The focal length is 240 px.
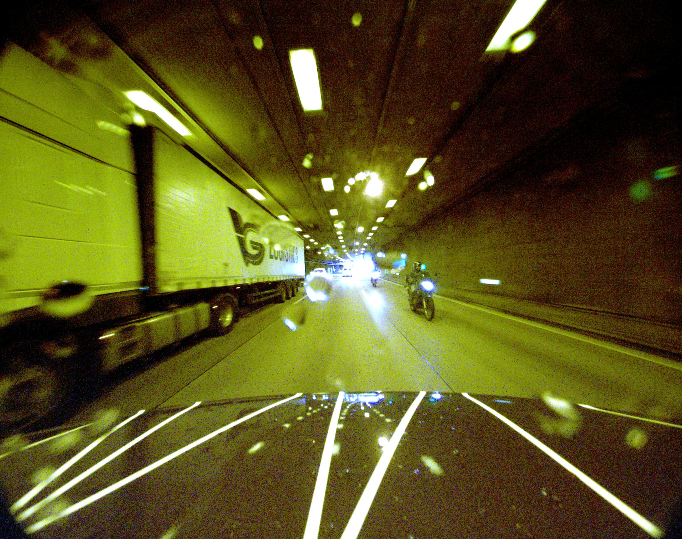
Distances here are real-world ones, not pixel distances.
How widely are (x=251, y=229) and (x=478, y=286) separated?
34.1ft

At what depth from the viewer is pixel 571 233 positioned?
657 centimetres

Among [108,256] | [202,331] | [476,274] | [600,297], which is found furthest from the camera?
[476,274]

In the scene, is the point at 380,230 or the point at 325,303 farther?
the point at 380,230

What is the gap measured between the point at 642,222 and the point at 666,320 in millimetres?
2003

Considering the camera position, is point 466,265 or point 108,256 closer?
point 108,256

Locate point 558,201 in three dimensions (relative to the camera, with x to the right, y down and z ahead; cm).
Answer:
(620, -201, 687)

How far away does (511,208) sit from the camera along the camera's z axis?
28.8 ft

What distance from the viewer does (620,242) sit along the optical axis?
5.38 m

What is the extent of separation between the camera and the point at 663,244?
4671 millimetres

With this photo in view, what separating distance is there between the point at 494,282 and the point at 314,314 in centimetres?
769

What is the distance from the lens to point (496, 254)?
32.6 ft

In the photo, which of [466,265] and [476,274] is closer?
[476,274]

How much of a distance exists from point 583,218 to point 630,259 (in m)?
1.42

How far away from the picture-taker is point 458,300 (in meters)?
11.2

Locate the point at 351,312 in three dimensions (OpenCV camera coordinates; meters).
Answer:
(0.33, 1.52, 9.02)

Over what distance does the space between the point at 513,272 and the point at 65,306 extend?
37.3 feet

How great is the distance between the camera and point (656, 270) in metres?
4.79

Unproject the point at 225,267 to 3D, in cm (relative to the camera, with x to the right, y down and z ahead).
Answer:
(-289, -12, 592)

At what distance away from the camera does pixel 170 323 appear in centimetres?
417

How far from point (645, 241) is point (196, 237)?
9140 millimetres

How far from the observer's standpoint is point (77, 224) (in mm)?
2699

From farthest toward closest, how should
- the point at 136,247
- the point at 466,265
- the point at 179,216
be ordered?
the point at 466,265 → the point at 179,216 → the point at 136,247
